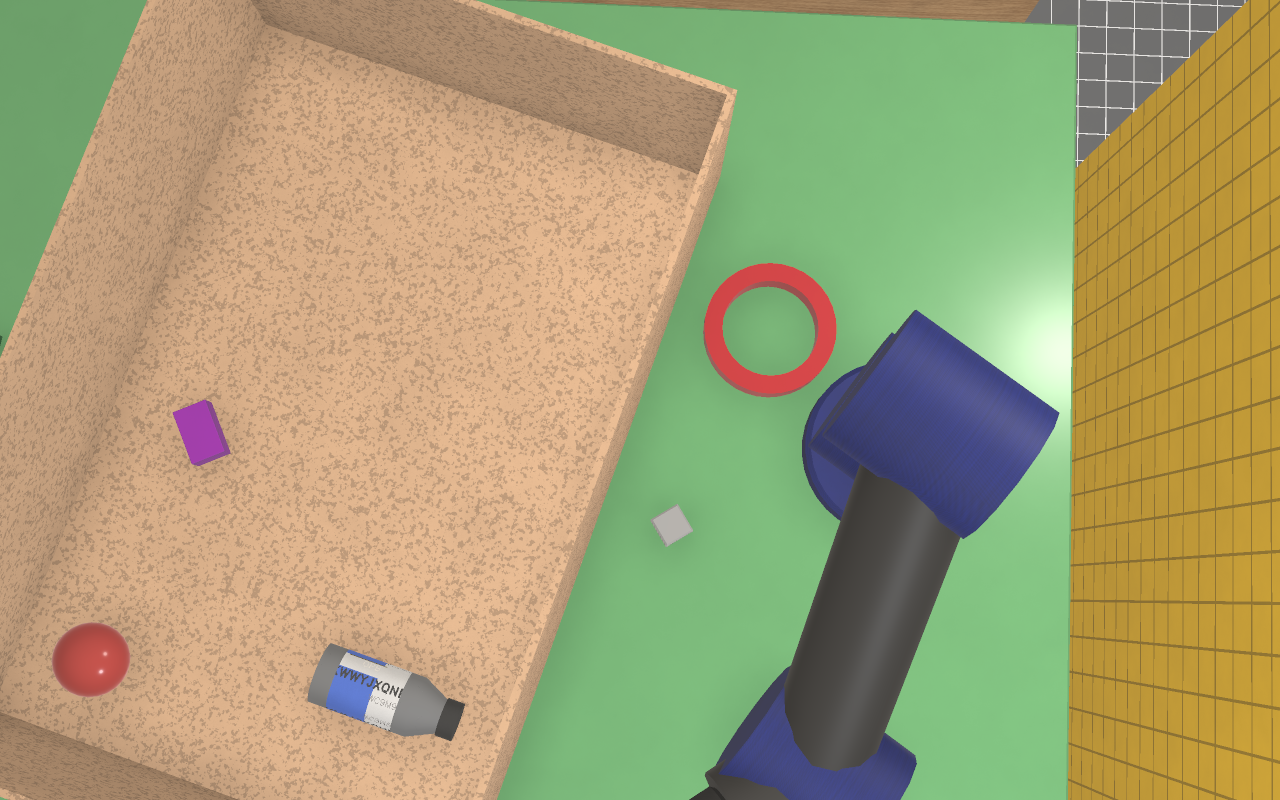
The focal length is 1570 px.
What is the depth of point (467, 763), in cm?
121.9
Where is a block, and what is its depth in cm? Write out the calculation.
Position in the image: (201, 432)
Opposite edges: (191, 405), (212, 460)
Size in pixels = √((212 - 191)² + (460 - 405)²) = 59 px
Physical size ≈ 4.7 cm
Distance from the camera = focal length × physical size / size in pixels = 1570 × 4.7 / 59 = 125.1 cm
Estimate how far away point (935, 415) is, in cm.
96.9
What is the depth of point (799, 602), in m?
1.237
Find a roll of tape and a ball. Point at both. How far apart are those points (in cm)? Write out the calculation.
Roll of tape: pixel (781, 281), depth ≈ 124.5 cm
Ball: pixel (91, 659), depth ≈ 117.4 cm
Difference in the image plane ≈ 59.8 cm
Depth difference = 124.5 - 117.4 = 7.1 cm
Straight-line distance = √(difference in the image plane² + depth difference²) = √(59.8² + 7.1²) = 60.2 cm
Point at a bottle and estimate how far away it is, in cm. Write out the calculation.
Position in the image: (382, 695)
Opposite edges: (315, 670), (458, 722)
Size in pixels = √((458 - 315)² + (722 - 670)²) = 152 px
Physical size ≈ 11.4 cm
Distance from the camera = focal length × physical size / size in pixels = 1570 × 11.4 / 152 = 117.8 cm
